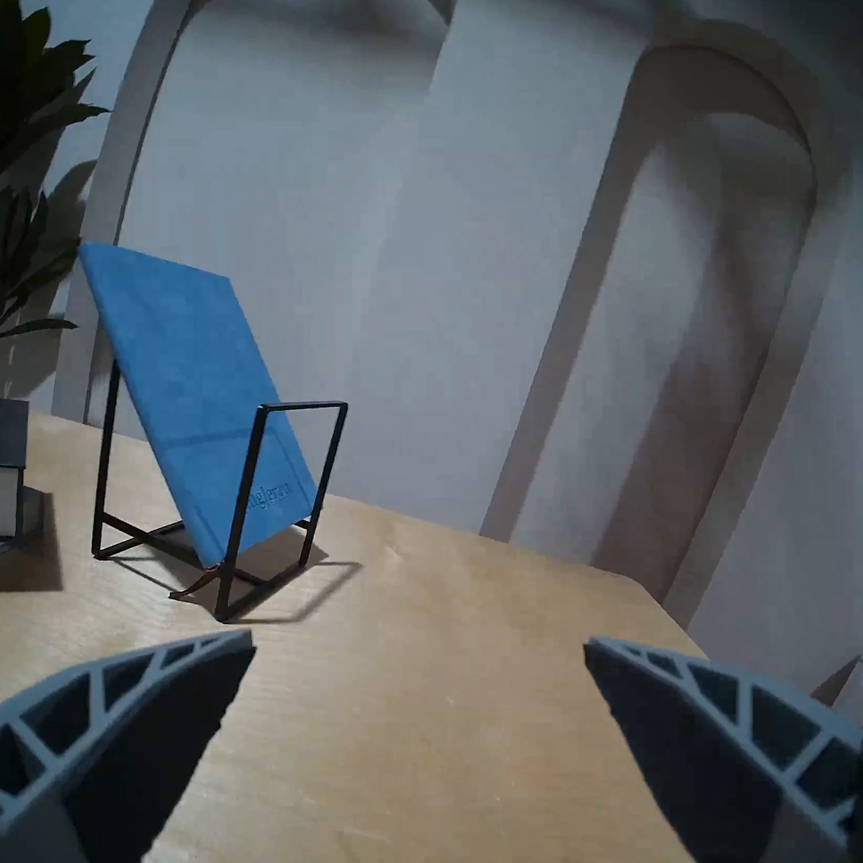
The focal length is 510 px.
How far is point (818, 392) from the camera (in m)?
1.417
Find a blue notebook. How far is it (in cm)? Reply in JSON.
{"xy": [200, 384], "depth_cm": 33.8}
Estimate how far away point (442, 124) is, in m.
1.200
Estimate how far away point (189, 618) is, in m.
0.312
